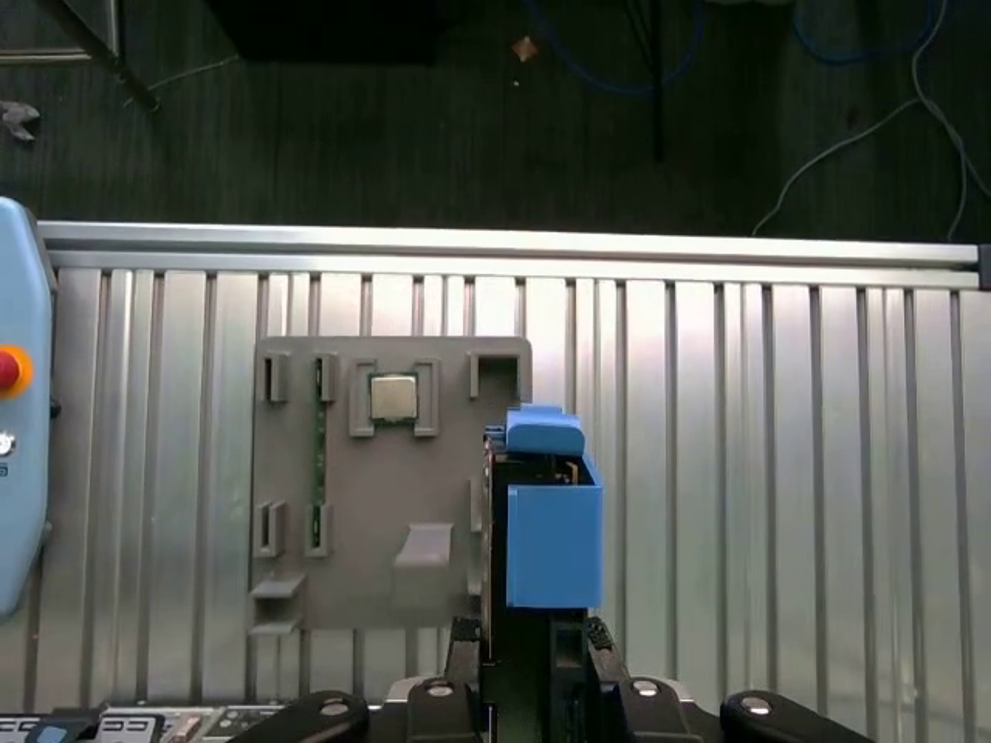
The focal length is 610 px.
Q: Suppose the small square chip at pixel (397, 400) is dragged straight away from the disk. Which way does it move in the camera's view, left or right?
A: left
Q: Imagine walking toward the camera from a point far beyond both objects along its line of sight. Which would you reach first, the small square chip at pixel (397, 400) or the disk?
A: the small square chip
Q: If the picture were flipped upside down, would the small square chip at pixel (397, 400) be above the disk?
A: no
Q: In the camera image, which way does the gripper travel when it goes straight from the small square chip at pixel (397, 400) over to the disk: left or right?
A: right
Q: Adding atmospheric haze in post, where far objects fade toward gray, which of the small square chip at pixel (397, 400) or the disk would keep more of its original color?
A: the disk
